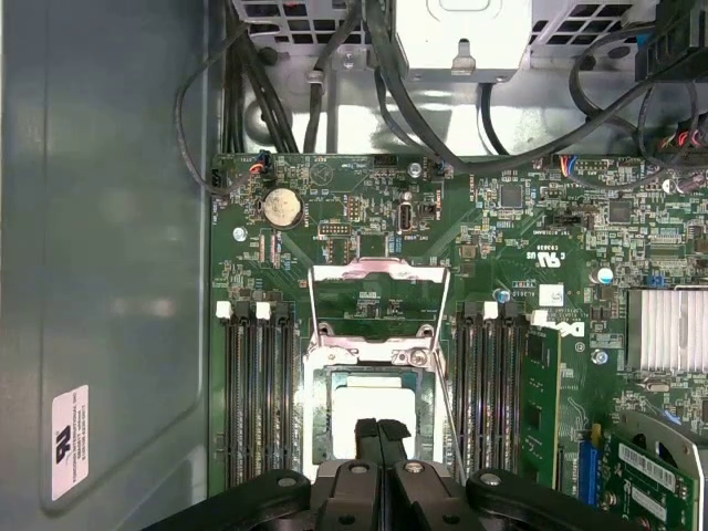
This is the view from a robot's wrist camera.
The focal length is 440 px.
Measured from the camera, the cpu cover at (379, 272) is 235 millimetres away.
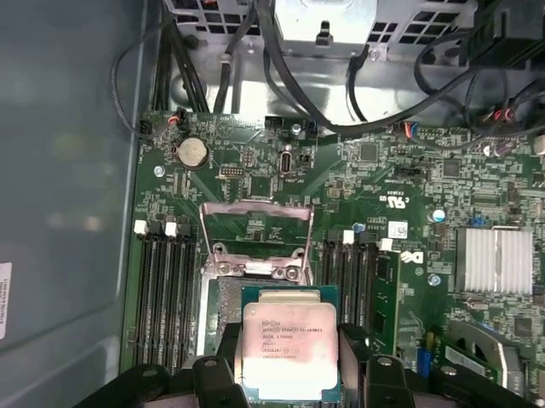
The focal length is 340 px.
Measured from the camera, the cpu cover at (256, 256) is 233 millimetres away.
